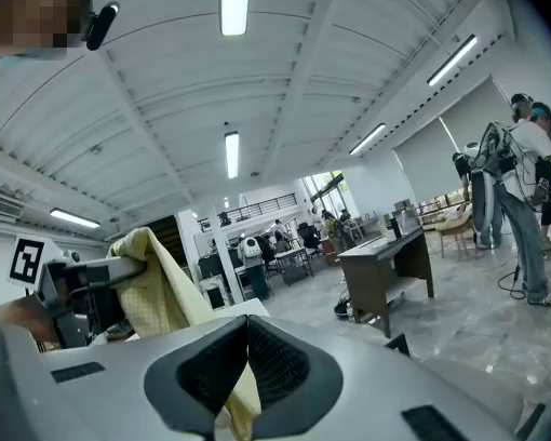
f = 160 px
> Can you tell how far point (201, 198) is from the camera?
3760 millimeters.
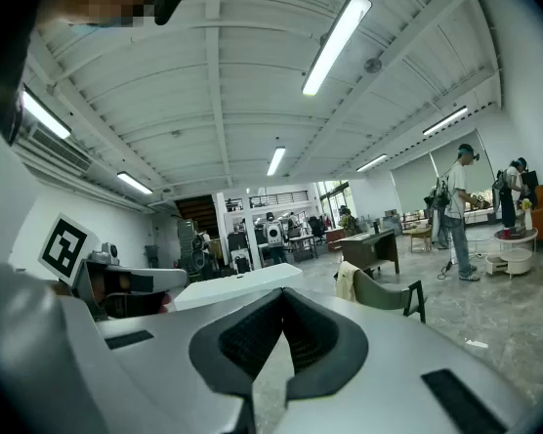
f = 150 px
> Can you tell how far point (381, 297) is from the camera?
618 millimeters.
